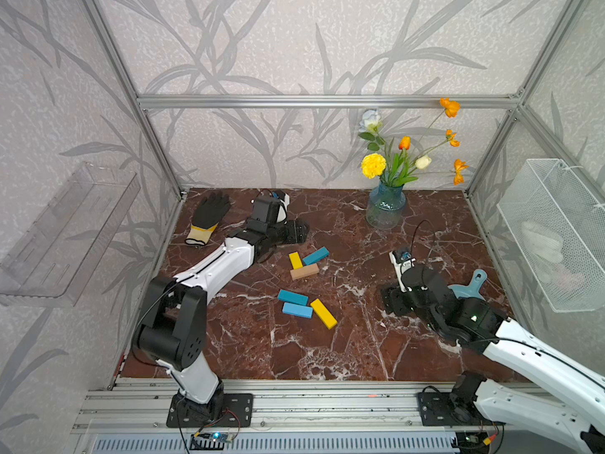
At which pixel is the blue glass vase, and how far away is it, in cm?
(385, 207), 102.7 cm
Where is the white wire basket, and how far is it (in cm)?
(563, 238), 78.2 cm
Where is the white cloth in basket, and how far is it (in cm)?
(542, 244), 77.2 cm
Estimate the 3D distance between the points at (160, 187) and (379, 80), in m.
0.862
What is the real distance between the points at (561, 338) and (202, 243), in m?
1.107
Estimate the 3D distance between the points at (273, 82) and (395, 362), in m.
0.881
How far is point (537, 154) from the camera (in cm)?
92.9
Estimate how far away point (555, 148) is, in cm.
82.2
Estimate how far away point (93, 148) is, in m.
0.805
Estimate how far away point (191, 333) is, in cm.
46.4
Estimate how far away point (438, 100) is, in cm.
90.3
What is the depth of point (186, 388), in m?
0.583
